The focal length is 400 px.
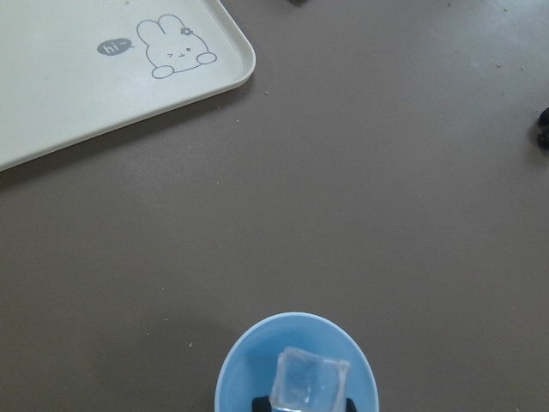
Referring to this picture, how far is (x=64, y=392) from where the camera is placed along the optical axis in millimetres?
229

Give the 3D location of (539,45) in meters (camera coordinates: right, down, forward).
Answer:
(0.319, -0.195, 0.477)

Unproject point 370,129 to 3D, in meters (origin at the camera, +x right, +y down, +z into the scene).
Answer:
(0.086, -0.072, 0.362)

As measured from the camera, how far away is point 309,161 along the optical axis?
13.09 inches

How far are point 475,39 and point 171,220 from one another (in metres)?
0.399

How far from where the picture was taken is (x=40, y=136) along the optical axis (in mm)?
286

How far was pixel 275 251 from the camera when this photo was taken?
0.294 m

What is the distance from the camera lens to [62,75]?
1.018 feet

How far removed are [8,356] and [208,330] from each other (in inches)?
4.56

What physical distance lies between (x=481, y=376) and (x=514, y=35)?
39.9 cm

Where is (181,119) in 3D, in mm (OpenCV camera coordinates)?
(-75, -71, 321)

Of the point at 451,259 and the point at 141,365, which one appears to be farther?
the point at 451,259

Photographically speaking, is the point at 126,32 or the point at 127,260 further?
the point at 126,32

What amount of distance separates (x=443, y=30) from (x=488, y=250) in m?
0.258

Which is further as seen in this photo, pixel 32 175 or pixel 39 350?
pixel 32 175

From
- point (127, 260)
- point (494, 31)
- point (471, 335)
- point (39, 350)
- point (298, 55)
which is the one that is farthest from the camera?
point (494, 31)

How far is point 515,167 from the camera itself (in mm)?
384

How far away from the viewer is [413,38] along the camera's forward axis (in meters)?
0.428

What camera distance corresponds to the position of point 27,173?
275mm

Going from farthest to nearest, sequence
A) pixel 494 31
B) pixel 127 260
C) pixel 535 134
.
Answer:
pixel 494 31, pixel 535 134, pixel 127 260

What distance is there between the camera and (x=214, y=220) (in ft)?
0.961

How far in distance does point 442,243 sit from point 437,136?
10.9 centimetres

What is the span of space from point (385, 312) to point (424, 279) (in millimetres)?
45
